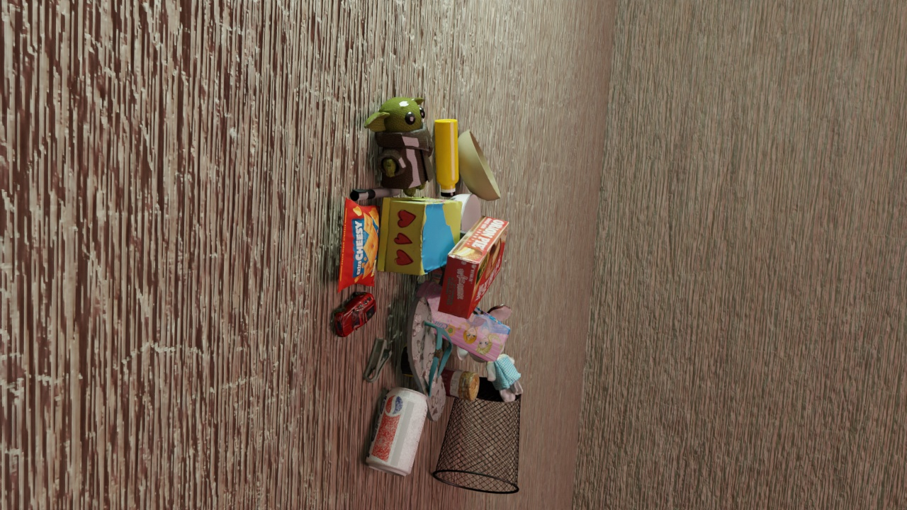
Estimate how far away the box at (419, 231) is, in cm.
110.0
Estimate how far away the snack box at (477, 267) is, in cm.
120.4
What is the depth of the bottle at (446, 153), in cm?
123.8
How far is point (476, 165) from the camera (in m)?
1.295
